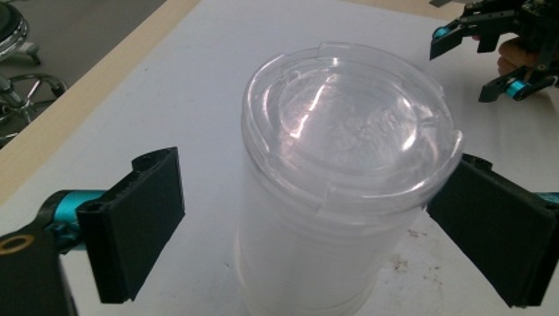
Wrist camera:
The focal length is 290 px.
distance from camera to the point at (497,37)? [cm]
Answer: I'd say 31.6 centimeters.
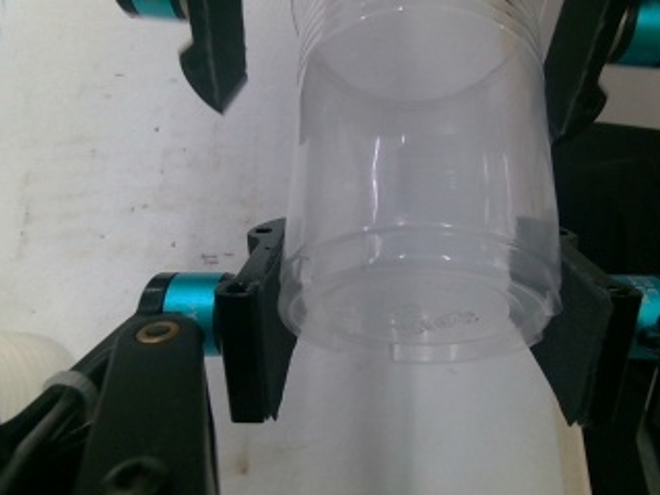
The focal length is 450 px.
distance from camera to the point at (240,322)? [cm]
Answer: I'd say 8.0 centimeters.
